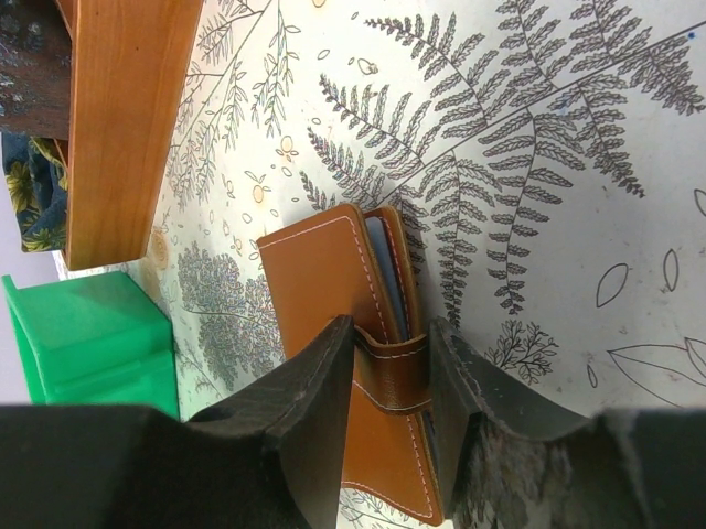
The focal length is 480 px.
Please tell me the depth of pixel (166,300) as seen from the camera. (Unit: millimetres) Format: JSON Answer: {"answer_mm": 346}
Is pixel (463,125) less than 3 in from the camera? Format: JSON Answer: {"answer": false}
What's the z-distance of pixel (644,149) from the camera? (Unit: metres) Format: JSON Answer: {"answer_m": 0.096}
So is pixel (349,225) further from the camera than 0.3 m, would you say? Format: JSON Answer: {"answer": false}
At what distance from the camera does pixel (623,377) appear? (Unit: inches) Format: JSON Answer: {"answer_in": 4.3}
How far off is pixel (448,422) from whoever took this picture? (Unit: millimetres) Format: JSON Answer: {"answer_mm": 94}
